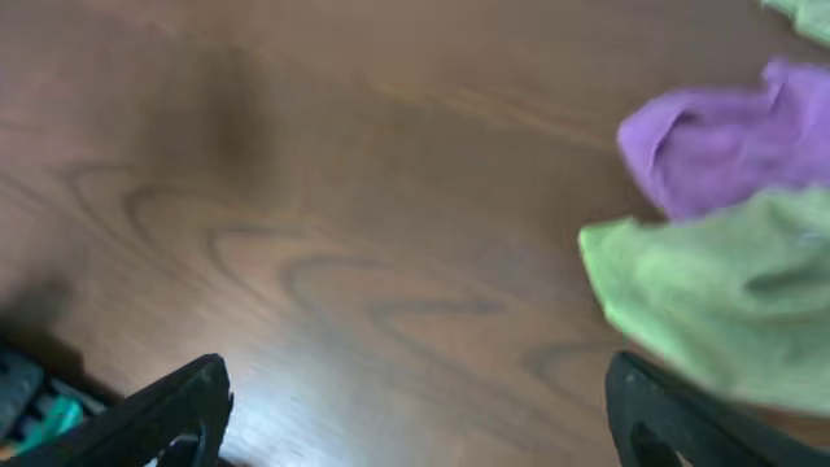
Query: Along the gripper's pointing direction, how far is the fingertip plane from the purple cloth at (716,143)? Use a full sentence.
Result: The along-axis distance from the fingertips to the purple cloth works out to 0.278 metres.
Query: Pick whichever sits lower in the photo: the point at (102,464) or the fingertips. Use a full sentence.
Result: In the photo, the point at (102,464) appears lower than the fingertips.
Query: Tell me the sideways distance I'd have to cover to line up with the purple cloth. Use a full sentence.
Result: Laterally, the purple cloth lies away from the gripper tips by 0.253 metres right.
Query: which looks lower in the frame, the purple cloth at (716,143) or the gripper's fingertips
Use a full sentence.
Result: The gripper's fingertips are lower in the frame.
